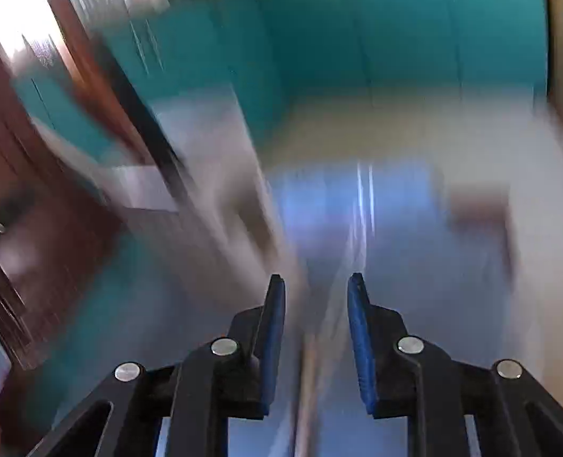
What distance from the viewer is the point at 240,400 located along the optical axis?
6.8 cm

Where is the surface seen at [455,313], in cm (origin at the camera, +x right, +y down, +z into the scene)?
(12.1, 6.3, 20.3)

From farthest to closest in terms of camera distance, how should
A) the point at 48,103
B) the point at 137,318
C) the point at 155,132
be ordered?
the point at 48,103 > the point at 137,318 > the point at 155,132

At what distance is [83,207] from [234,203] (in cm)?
21.4

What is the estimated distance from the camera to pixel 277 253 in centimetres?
26.7

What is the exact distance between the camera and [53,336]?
0.266 metres

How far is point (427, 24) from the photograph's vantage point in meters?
1.063

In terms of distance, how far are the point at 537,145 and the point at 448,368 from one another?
4.123ft

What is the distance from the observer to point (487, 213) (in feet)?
0.848

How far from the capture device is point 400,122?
50.38 inches

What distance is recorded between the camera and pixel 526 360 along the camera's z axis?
0.163 metres

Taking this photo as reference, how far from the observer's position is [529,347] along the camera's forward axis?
168 mm

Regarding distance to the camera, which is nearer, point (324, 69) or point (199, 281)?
point (199, 281)

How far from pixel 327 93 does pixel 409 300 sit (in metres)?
1.481

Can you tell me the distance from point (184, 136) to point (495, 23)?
53.86 inches

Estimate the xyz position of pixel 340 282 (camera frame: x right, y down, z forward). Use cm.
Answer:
(5.0, 4.7, 27.5)

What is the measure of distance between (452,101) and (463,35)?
1.099 ft

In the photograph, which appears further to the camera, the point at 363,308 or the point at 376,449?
the point at 376,449

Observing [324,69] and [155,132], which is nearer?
[155,132]

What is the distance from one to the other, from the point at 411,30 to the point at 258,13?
2.329 ft

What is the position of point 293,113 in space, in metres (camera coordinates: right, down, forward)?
(0.059, -0.606, 1.654)

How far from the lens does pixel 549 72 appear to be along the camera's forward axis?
939 millimetres

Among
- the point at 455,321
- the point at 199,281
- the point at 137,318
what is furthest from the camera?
the point at 137,318
